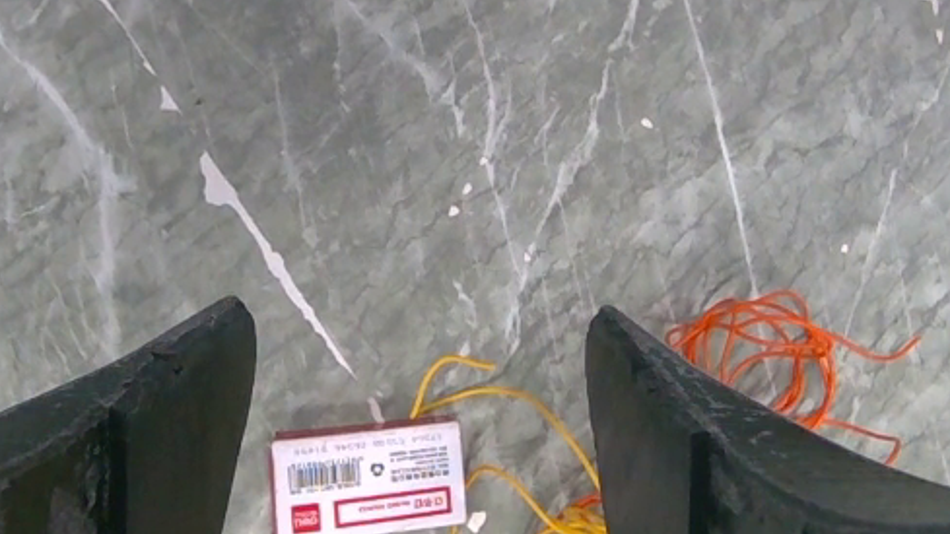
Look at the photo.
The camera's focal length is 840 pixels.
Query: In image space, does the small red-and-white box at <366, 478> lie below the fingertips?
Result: Yes
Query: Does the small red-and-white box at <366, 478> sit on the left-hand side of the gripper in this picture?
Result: Yes
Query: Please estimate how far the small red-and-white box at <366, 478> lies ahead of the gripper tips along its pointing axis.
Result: 0.038 metres
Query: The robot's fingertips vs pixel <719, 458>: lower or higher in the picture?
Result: Higher
